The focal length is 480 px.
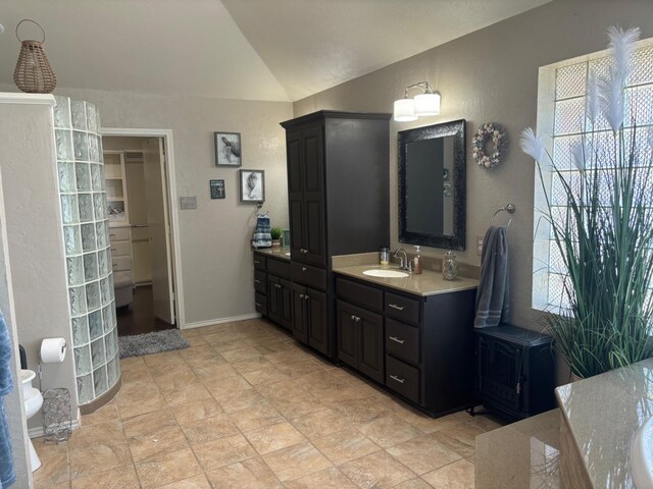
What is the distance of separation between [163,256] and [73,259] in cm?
220

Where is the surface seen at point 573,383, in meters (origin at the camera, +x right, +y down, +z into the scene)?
(0.90, 0.51, 1.77)

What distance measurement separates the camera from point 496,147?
10.1 feet

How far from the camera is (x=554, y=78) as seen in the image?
2.87 m

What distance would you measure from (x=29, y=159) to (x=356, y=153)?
2.34 m

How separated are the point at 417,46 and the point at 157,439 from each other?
10.7 ft

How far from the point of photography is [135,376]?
404 cm

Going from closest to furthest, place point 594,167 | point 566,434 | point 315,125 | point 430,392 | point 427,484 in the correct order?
point 566,434 → point 594,167 → point 427,484 → point 430,392 → point 315,125

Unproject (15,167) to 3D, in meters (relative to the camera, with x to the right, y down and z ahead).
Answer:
(-1.86, -0.46, 2.90)

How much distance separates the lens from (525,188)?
295cm

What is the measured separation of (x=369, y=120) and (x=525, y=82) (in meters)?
1.42

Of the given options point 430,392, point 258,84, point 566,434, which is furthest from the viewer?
point 258,84

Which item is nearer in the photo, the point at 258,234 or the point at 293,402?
the point at 293,402

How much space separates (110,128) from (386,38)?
2869 mm

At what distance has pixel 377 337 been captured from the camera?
3.51 metres

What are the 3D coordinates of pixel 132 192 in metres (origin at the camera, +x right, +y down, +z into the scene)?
(-3.03, -0.82, 7.55)

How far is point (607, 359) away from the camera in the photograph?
1972 mm

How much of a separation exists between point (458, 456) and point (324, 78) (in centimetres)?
358

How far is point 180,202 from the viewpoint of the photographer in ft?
17.0

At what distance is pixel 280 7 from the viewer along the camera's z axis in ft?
12.8

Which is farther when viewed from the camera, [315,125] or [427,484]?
[315,125]

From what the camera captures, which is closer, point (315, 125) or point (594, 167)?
point (594, 167)

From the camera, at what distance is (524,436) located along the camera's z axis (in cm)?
222
